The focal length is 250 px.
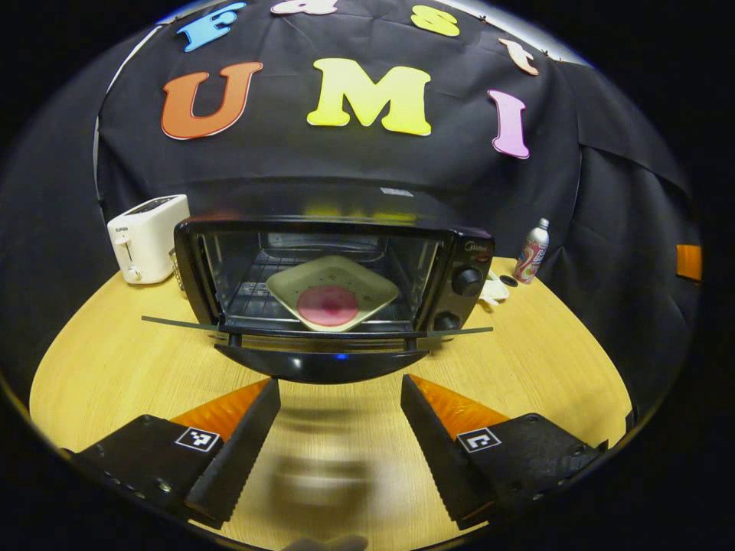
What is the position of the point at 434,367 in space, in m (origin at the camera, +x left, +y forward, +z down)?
(-0.085, 0.276, 0.128)

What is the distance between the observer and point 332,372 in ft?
0.411

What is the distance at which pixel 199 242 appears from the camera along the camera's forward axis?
18.6cm

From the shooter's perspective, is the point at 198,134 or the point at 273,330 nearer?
the point at 273,330

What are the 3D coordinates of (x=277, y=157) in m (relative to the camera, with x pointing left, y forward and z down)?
(0.212, 0.503, -0.331)

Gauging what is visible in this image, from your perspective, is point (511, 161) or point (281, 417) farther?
point (511, 161)

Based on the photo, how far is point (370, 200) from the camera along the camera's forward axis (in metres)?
0.281

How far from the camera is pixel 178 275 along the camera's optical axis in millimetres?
313

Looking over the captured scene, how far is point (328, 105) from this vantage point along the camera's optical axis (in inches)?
18.27

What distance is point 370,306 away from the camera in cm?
27.9

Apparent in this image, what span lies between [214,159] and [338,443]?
686 millimetres

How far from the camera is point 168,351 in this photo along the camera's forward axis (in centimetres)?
22.6

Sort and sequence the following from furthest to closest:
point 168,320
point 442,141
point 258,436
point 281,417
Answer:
1. point 442,141
2. point 168,320
3. point 281,417
4. point 258,436

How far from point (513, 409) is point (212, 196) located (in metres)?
0.766

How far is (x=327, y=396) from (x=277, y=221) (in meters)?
0.203

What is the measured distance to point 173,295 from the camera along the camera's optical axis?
1.051ft

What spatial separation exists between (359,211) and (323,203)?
47 millimetres

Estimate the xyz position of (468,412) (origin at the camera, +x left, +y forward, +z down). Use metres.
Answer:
(-0.050, 0.093, 0.074)

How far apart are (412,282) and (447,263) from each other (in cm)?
7.1

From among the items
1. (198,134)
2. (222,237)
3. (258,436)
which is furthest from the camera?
(198,134)

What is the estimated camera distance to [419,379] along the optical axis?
0.446 feet

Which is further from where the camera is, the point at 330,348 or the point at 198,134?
the point at 198,134

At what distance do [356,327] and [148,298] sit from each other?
368mm
